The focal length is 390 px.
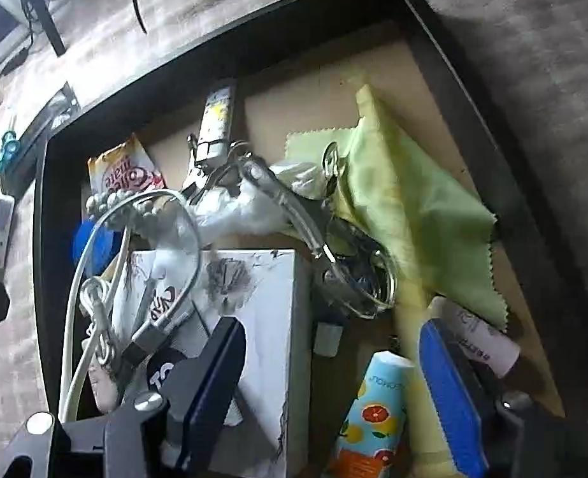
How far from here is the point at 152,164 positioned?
282mm

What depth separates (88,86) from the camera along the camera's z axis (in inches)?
14.12

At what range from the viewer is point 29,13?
42.2 centimetres

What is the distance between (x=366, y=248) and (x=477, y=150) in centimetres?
7.9

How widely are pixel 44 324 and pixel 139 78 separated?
192mm

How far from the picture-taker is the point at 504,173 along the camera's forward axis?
163 mm

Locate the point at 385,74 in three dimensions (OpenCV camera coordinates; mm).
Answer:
(60, -111, 244)

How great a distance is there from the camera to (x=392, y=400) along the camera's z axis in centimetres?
17.6

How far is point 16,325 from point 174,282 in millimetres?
241

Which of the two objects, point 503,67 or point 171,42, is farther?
point 171,42

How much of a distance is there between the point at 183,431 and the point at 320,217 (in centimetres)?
14.2

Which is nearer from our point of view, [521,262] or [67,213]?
[521,262]

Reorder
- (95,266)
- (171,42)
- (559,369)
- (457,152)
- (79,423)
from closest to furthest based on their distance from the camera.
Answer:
(79,423)
(559,369)
(457,152)
(95,266)
(171,42)

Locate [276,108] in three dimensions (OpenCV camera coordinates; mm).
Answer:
(-13, -91, 264)

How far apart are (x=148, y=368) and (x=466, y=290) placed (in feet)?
0.578

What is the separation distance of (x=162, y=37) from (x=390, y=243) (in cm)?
30.6

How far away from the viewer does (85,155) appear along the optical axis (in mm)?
313

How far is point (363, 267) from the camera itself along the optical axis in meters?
0.191

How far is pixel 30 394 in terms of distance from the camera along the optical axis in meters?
0.284

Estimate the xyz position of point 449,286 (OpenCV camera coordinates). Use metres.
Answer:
(0.078, 0.025, 0.187)

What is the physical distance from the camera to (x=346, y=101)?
9.75 inches

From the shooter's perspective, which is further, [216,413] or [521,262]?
[521,262]

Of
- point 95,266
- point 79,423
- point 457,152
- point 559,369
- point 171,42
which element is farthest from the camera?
point 171,42
